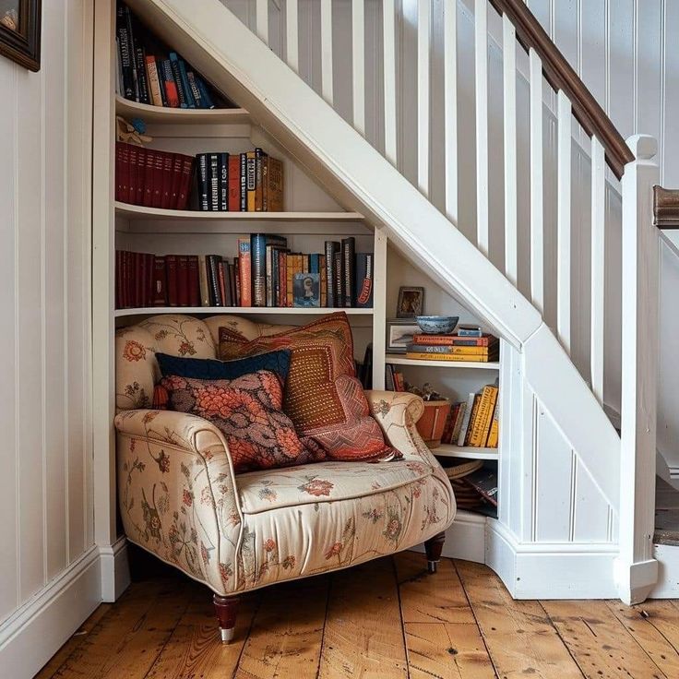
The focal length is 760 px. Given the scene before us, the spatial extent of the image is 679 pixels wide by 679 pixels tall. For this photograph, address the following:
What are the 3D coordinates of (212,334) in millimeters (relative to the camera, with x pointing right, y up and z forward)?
(-453, 18, 2719)

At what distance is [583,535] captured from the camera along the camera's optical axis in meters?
2.32

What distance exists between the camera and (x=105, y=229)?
2.21 m

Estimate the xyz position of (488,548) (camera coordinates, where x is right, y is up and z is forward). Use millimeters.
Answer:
(505, -708, 2580)

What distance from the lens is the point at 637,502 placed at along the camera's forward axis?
2244 mm

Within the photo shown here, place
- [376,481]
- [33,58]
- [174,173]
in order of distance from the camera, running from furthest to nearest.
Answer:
[174,173]
[376,481]
[33,58]

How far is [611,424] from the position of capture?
2318 millimetres

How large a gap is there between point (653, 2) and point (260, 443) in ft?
7.56

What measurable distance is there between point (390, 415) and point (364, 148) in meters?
0.86

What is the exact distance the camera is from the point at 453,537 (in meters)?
2.66

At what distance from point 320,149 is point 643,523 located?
4.80 ft

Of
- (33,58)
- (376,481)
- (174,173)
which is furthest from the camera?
(174,173)

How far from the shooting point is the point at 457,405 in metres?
2.84

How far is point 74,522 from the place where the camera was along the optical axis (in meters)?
2.09

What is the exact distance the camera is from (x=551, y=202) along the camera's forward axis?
2930mm

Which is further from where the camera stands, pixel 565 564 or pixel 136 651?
pixel 565 564

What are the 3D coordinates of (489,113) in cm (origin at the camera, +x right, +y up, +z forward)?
(59, 89, 299)

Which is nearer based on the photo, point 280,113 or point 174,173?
point 280,113

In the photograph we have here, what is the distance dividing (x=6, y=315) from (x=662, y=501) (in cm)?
211

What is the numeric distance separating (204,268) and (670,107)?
190cm

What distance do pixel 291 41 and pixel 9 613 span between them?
5.57ft

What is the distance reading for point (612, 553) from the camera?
90.7 inches

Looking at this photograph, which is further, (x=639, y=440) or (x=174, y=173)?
(x=174, y=173)
